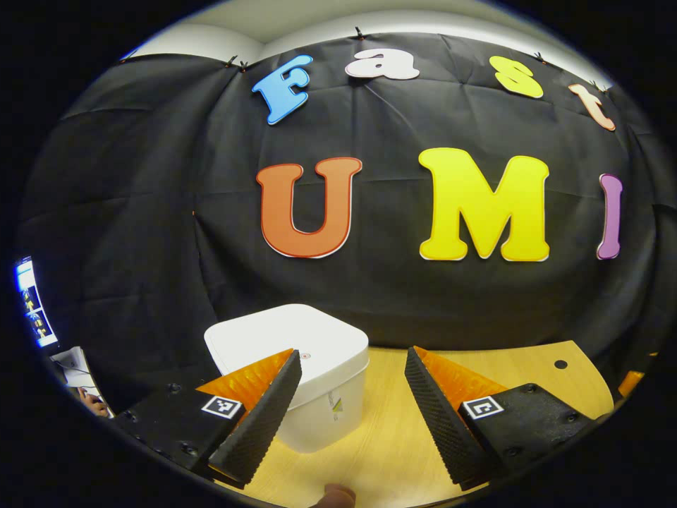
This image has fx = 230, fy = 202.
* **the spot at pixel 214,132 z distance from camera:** 24.6 inches
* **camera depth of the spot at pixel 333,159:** 20.7 inches
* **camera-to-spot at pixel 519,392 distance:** 2.1 inches
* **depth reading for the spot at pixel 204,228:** 26.7 inches
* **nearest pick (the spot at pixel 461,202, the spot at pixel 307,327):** the spot at pixel 307,327
